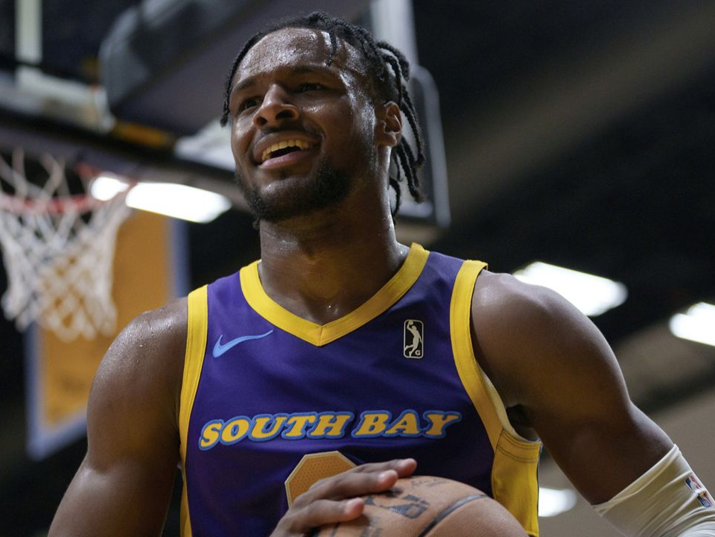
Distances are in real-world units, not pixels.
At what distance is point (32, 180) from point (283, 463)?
719 cm

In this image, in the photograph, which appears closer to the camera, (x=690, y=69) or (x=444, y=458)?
(x=444, y=458)

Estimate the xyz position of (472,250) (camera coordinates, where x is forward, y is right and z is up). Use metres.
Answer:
(11.62, 1.07, 0.17)

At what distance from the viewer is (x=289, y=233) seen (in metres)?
2.67

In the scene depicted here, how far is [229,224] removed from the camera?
12080mm

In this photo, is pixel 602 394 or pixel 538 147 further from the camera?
pixel 538 147

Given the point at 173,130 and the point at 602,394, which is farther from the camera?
the point at 173,130

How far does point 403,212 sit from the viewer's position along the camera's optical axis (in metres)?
6.20

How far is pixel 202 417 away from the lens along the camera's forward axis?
248cm

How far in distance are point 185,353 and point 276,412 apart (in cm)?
26

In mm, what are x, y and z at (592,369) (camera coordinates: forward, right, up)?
(2463, 461, -198)

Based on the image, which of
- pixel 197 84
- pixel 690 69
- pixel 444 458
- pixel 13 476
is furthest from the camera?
pixel 13 476

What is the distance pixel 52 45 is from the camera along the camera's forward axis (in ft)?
22.6

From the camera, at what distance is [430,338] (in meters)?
2.53

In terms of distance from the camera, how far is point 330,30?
2.81 metres

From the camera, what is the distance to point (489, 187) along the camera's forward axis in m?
10.5

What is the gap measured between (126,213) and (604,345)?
5336mm

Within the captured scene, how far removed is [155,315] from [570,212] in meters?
8.93

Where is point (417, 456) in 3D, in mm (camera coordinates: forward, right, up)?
(2376, 114, -357)

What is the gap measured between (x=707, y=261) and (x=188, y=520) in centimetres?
1100

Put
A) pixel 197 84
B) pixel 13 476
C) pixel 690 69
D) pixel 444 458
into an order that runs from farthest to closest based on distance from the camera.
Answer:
pixel 13 476 → pixel 690 69 → pixel 197 84 → pixel 444 458

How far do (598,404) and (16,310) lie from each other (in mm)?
5354

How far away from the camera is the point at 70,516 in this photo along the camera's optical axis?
8.12 feet
